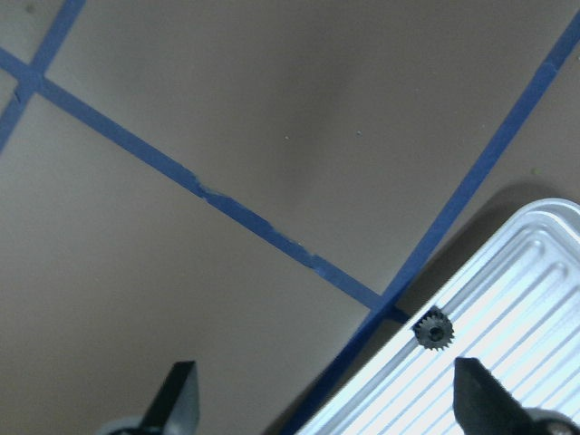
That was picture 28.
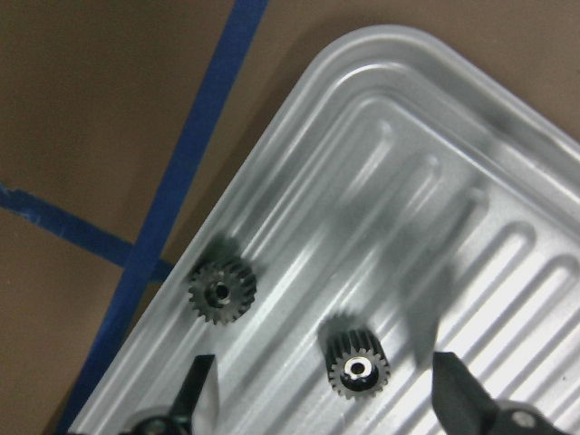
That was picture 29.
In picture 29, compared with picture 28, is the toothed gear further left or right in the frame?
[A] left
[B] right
[A]
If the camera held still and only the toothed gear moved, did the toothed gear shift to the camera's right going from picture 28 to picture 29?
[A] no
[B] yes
[A]
